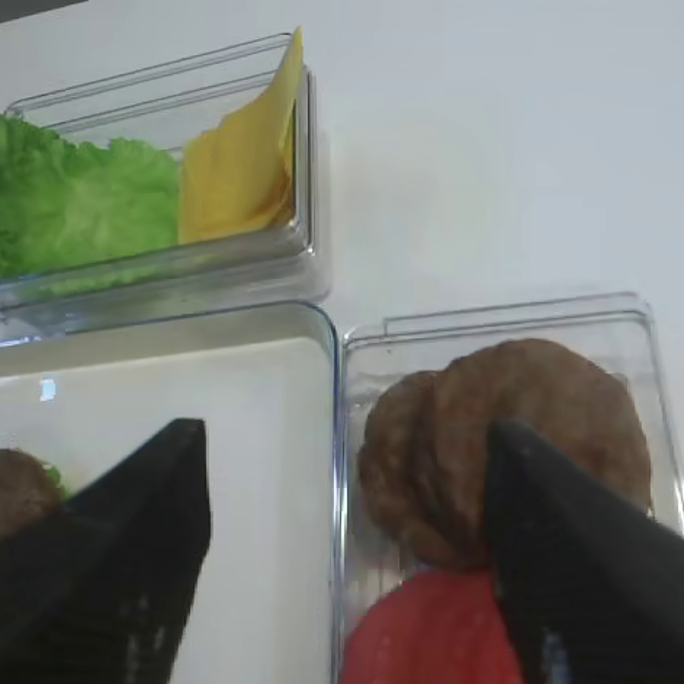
**With x increasing rightward, is the step dx from the spare ruffled green lettuce leaf seen at (60, 196) to the image centre positive?
A: yes
B: no**
A

**Does moving the spare ruffled green lettuce leaf seen at (60, 196) a short way to the right in the image take it farther from the thin yellow cheese slices seen at (243, 151)?
A: no
B: yes**
A

